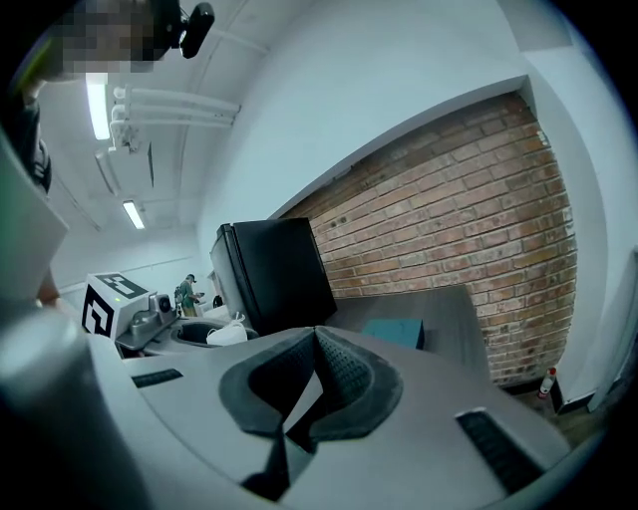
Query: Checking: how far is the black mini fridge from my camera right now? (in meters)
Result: 0.505 m
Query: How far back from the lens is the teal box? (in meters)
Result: 0.286 m
